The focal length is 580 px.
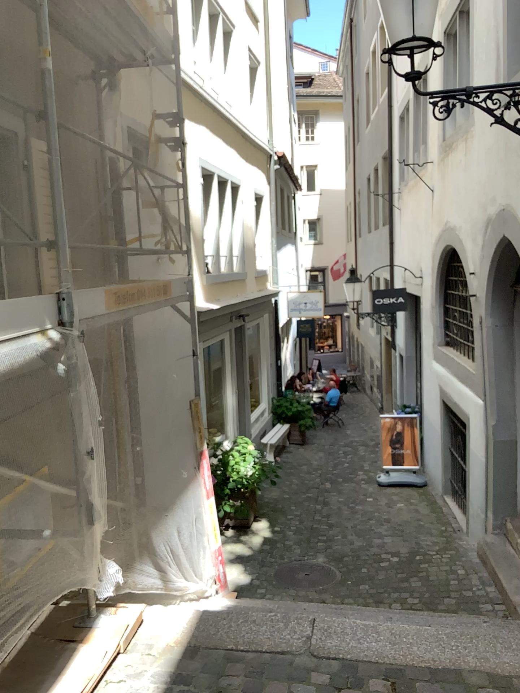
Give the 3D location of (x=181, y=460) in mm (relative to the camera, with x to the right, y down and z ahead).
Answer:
(-567, 825, 4109)

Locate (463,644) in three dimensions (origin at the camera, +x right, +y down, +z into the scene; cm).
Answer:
(94, 139, 267)

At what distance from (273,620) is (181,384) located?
70.4 inches

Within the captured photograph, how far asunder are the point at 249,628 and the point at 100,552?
83 centimetres

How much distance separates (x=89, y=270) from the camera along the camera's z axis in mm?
2939

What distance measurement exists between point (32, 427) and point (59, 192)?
1063 mm

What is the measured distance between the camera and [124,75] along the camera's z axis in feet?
11.5

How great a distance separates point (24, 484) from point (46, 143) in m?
1.43

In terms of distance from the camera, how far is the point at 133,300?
11.7 feet

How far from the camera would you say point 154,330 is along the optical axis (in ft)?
12.8

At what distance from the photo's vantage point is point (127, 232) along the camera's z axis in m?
3.48

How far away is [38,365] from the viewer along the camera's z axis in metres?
2.41

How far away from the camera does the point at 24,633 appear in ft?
6.87

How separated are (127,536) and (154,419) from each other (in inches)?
29.6

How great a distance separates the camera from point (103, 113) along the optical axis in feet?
10.3

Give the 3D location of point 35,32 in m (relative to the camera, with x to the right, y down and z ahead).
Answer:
(-0.96, -1.32, 2.44)

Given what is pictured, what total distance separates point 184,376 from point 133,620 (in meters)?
1.77

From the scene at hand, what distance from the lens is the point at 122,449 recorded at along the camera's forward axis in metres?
3.41
